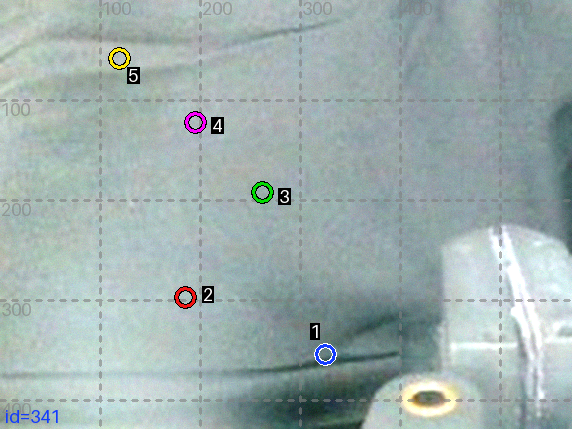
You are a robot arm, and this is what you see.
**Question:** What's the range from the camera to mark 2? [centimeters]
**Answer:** 11.9 centimeters.

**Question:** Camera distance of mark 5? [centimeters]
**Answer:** Around 15.4 centimeters.

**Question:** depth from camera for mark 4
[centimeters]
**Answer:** 14.1 centimeters.

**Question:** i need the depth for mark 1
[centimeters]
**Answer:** I'd estimate 10.9 centimeters.

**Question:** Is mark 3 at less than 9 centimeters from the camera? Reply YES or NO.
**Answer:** NO

